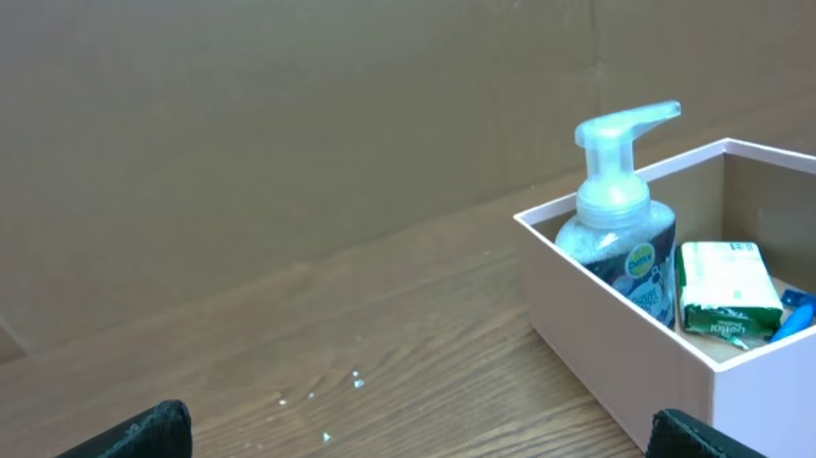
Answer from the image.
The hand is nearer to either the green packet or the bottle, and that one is the bottle.
